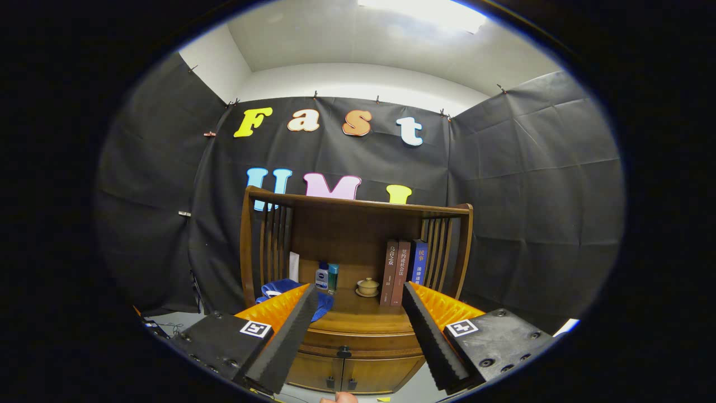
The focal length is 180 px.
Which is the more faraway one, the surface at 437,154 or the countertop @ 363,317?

I think the surface at 437,154.

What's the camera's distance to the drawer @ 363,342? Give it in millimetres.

It's roughly 345 mm from the lens.

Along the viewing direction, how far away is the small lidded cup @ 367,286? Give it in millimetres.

Roughly 619 mm.

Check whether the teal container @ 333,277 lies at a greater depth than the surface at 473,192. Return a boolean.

false

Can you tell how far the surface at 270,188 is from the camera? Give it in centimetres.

That's 107.0 cm.

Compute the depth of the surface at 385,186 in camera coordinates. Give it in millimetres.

Its depth is about 1115 mm.

